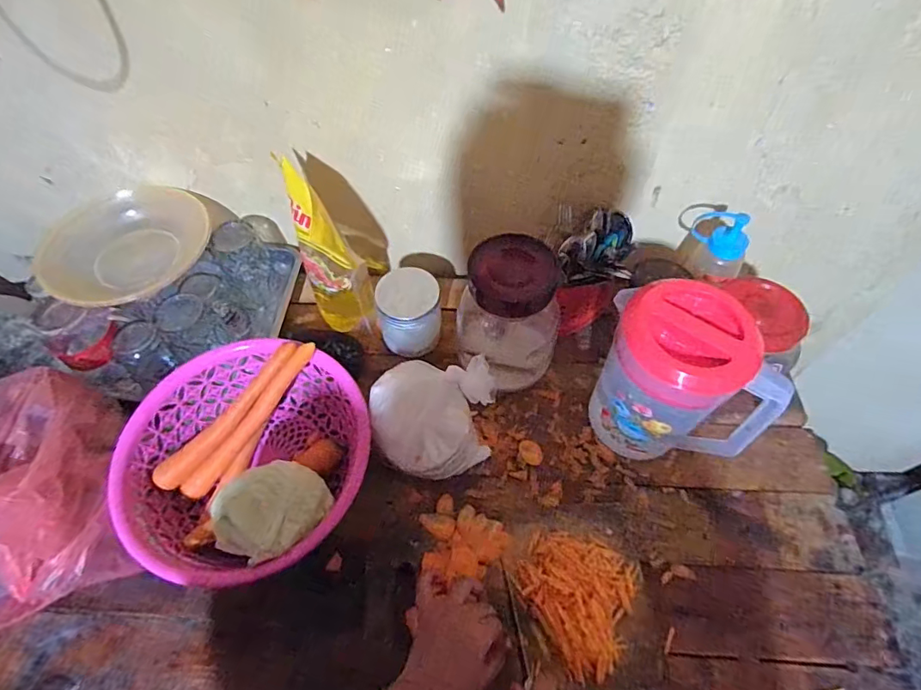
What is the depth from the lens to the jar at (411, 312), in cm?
70.6
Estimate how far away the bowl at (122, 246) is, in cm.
71.5
